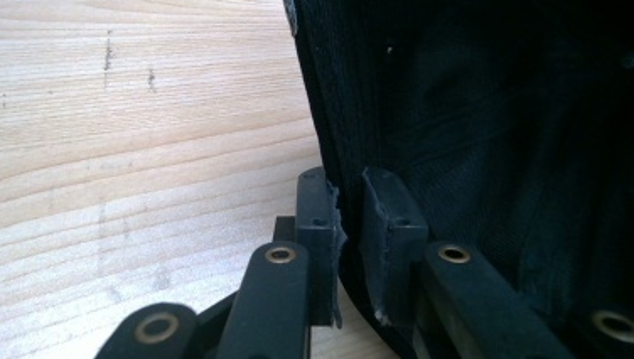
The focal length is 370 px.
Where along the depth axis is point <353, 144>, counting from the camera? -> 3.8 inches or so.
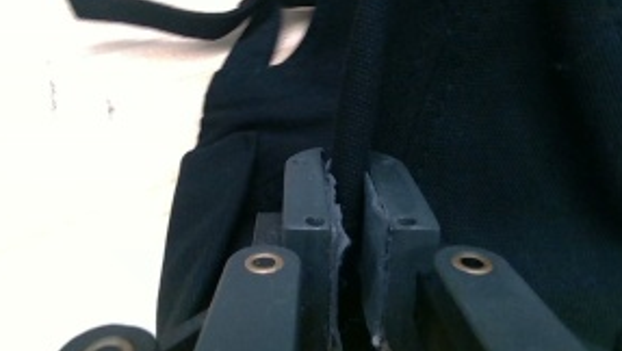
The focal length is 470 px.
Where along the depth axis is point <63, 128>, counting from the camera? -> 6.9 inches or so.
